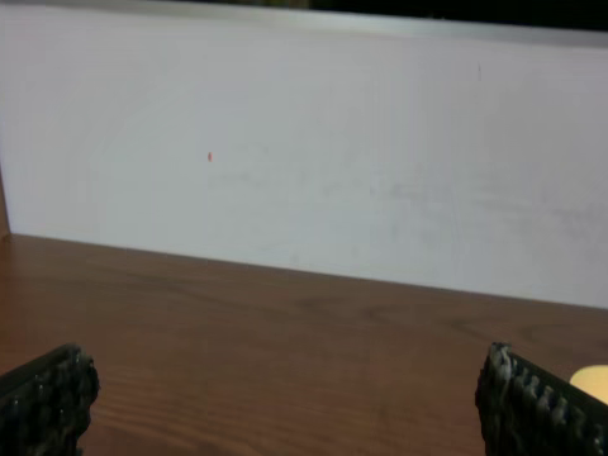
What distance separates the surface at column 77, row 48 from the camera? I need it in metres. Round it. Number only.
0.57
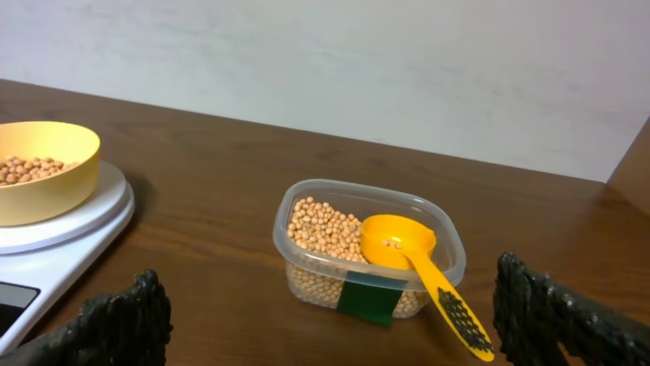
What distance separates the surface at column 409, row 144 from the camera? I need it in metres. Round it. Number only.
0.62
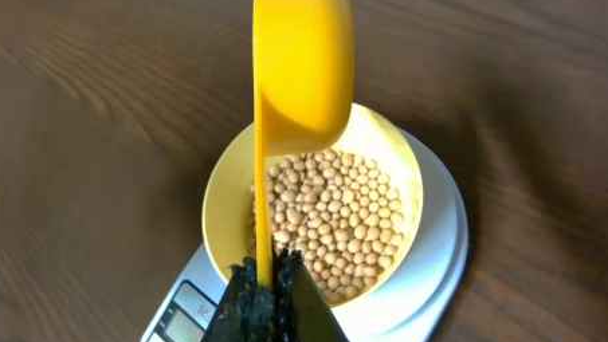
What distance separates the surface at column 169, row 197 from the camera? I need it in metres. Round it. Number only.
0.36
